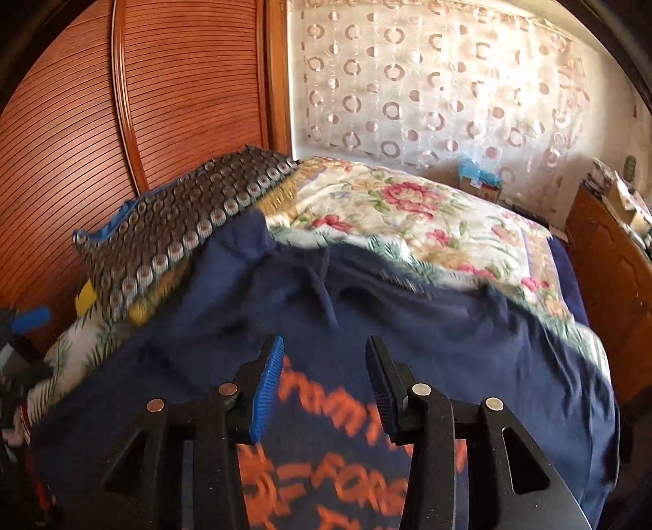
From the lens, the spot at pixel (212, 444) is about 50 millimetres away.
distance from the spot at pixel (470, 418) to the spot at pixel (224, 407) is roughly 77 millimetres
The segment joining the spot at pixel (336, 368) and the spot at pixel (432, 144) has a length of 1856 millimetres.
Going straight from the spot at pixel (212, 444) to the spot at pixel (388, 132) covers 2001 millimetres.
Checking the spot at pixel (336, 368) against the spot at pixel (470, 418), the one with less depth is the spot at pixel (470, 418).
The spot at pixel (221, 327) is at a depth of 202 millimetres.
